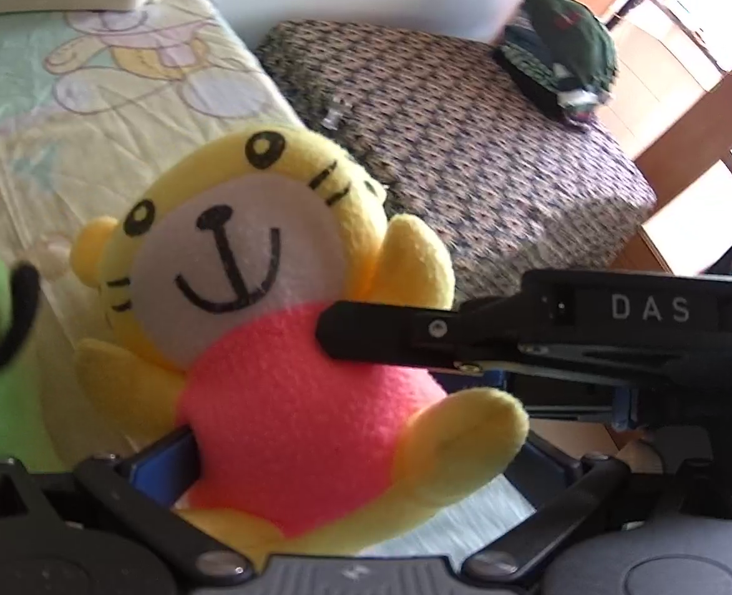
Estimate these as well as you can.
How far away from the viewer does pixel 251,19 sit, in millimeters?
619 millimeters
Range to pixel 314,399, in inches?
5 inches
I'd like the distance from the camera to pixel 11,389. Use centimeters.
12 centimeters
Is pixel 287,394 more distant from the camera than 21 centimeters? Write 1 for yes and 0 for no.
0
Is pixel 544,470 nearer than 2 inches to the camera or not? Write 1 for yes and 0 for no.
0
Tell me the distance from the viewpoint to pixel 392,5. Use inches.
30 inches
